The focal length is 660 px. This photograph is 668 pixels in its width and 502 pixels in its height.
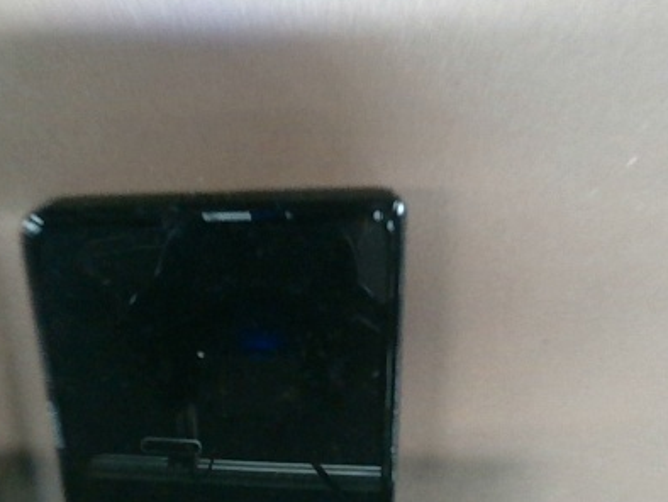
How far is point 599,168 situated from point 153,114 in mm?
86

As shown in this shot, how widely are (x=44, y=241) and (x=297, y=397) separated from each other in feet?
0.179

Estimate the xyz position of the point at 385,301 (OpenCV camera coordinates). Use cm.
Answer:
(0.9, 0.9, 12.0)

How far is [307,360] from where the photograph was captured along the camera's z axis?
123 millimetres

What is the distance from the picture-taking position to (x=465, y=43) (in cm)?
12.3

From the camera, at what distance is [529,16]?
0.122 m

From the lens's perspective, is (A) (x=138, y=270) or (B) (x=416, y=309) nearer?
(A) (x=138, y=270)

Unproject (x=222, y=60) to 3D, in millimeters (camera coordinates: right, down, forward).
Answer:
(-20, -34, 120)

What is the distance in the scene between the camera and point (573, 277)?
139 millimetres

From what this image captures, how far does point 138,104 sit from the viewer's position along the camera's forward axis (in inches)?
4.74

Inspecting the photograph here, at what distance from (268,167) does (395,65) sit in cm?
3.0

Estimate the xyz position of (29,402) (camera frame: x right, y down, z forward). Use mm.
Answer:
(-66, 33, 136)

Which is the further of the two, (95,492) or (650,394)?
(650,394)

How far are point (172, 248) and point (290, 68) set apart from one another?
39 millimetres

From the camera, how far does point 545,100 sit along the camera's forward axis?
0.127 meters

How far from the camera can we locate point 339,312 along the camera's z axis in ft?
0.394

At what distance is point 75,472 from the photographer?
0.127 m

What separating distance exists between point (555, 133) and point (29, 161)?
0.100 metres

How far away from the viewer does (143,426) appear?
0.408 feet

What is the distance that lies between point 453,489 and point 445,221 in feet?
0.212

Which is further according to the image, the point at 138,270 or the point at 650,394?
the point at 650,394
